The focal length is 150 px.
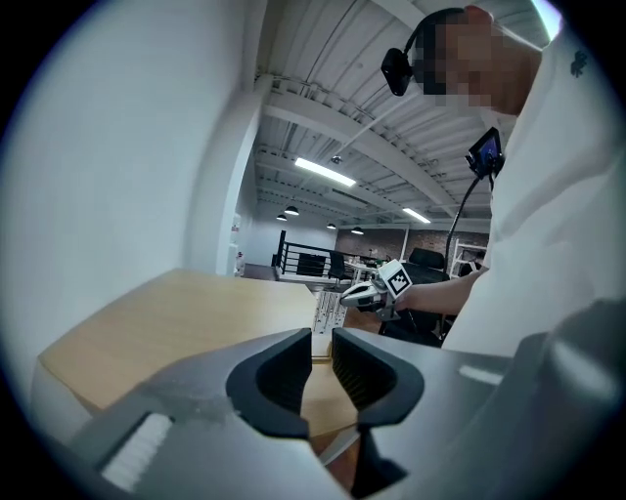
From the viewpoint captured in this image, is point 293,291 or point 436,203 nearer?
point 293,291

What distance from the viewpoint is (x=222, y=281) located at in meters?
0.846

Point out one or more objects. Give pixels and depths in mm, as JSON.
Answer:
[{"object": "card", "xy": [328, 309], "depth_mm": 400}]

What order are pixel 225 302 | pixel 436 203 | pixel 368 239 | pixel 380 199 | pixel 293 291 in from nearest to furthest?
pixel 225 302 < pixel 293 291 < pixel 436 203 < pixel 380 199 < pixel 368 239

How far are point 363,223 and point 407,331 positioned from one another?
4223 mm

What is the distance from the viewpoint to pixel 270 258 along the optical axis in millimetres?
4901

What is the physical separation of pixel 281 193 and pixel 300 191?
2.144ft

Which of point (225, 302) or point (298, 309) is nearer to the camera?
point (225, 302)

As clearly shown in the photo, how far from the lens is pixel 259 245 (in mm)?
4785

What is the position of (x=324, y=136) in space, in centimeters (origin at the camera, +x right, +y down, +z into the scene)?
(13.5, -204.6, 220.7)

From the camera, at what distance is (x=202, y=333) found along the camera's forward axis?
1.249 feet

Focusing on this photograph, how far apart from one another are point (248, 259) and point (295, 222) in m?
2.038

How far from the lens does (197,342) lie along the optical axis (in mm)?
334

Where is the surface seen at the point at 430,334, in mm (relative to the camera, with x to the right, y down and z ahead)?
(1042, 751, 1052)

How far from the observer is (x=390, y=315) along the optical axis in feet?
1.255

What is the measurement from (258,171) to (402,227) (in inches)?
189.32

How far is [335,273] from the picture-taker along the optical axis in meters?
3.308

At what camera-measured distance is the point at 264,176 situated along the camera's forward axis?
4.379 meters
